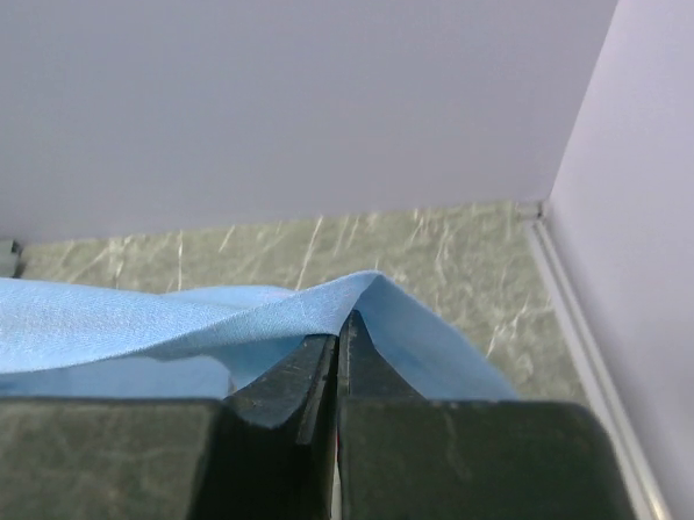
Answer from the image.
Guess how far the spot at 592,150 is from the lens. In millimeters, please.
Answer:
620mm.
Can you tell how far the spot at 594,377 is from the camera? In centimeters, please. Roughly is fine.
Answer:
57cm.
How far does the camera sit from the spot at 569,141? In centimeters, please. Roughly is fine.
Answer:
68cm.
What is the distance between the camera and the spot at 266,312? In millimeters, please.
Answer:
126mm.
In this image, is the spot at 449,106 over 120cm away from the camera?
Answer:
No.
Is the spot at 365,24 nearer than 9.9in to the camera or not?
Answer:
No.
